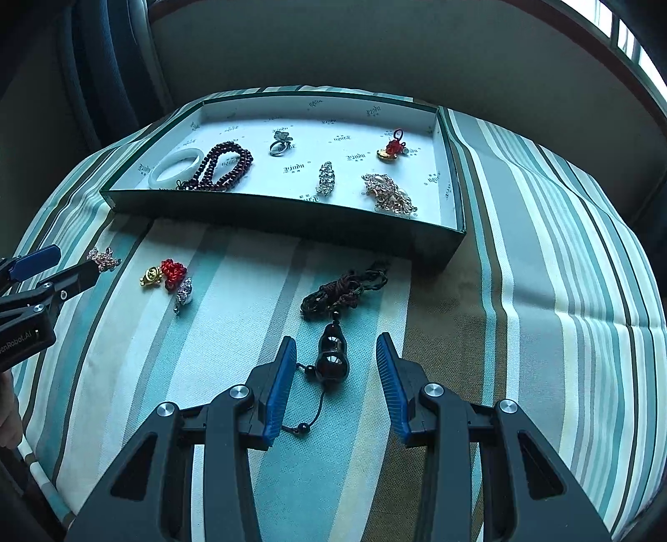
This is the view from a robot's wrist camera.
* **straight-line distance the black bell-shaped charm located at (x=332, y=367) to the box located at (x=341, y=129):** 259 millimetres.
* **the black bell-shaped charm located at (x=332, y=367) measured width:** 13 millimetres.
* **sensor-to-black bell-shaped charm located at (x=332, y=367) distance:** 114 millimetres.
* **distance camera to the box located at (x=341, y=129):** 258 millimetres.
